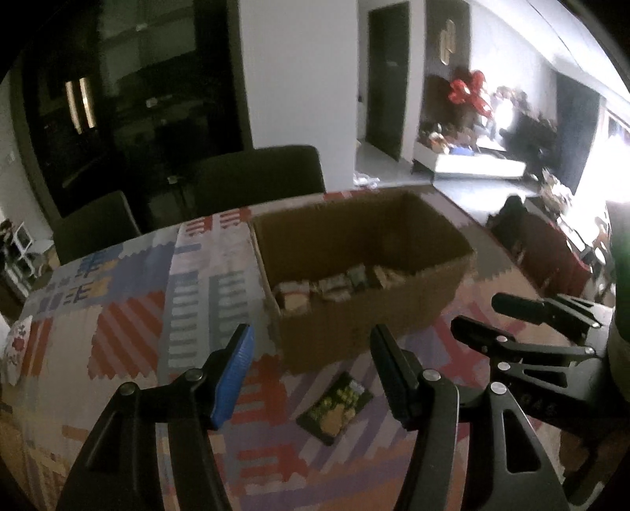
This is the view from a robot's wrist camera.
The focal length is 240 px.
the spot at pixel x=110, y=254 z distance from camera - 0.486m
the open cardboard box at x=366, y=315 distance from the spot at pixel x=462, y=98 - 2.739m
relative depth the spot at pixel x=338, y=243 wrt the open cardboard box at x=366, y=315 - 0.124m
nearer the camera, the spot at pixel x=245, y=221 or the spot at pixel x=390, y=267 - The spot at pixel x=390, y=267
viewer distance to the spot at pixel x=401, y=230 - 0.366m
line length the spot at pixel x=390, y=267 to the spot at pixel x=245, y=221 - 0.335m
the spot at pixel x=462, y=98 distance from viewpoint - 1.667m
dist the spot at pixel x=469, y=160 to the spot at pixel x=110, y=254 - 2.874m
